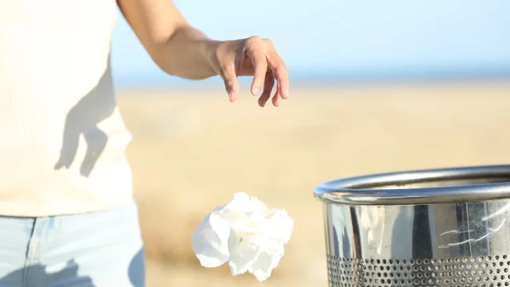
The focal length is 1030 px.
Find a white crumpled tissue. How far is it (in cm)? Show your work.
Location: (243, 236)
Endpoints: (191, 242), (291, 232)
Span in pixels = √((291 − 191)² + (242 − 232)²) = 100 px
Physical span ≈ 14.0 cm
Distance = focal length × physical span / span in pixels = 1030 × 14.0 / 100 = 144.2 cm
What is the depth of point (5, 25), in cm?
162.1
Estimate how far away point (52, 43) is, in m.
1.639
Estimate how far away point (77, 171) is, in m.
1.650
